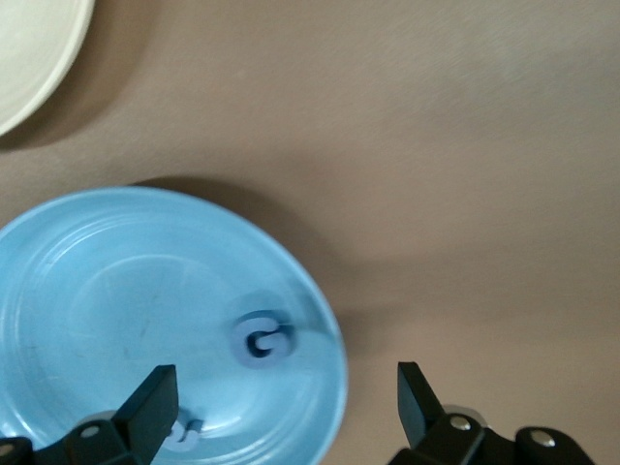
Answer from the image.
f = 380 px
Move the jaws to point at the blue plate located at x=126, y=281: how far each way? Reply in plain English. Translate 87 millimeters left and 31 millimeters up.
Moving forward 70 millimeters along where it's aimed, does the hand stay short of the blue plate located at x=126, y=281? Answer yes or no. no
